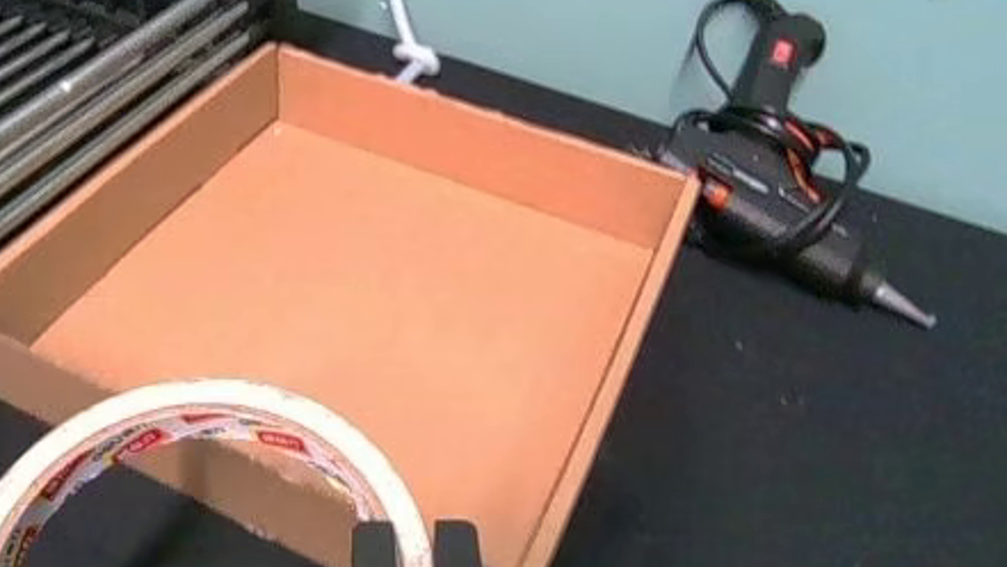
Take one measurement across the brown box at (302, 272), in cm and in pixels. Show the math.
True span ≈ 19.9 cm
Endpoints: (86, 183), (614, 401)
Span in the image = sqrt((614 - 86)^2 + (401 - 183)^2) = 571 px
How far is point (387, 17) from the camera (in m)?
0.508
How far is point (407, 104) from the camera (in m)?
0.395
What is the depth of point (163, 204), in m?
0.368
